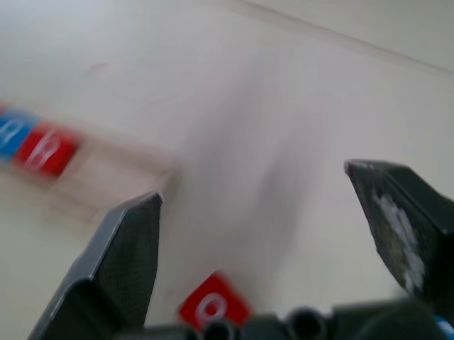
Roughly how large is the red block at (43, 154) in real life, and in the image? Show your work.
Actual span ≈ 3.3 cm
Edge pixels: (34, 170), (60, 127)
Span in the image = √((60 - 34)² + (170 - 127)²) = 50 px
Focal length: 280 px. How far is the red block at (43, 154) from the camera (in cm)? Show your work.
Distance from the camera = focal length · actual span / span in the image = 280 · 3.3 / 50 = 18.5 cm
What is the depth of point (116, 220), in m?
0.074
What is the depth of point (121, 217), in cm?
7.5
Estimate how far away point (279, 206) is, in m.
0.178
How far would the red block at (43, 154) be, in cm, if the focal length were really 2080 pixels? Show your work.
Distance from the camera = focal length · actual span / span in the image = 2080 · 3.3 / 50 = 137.3 cm
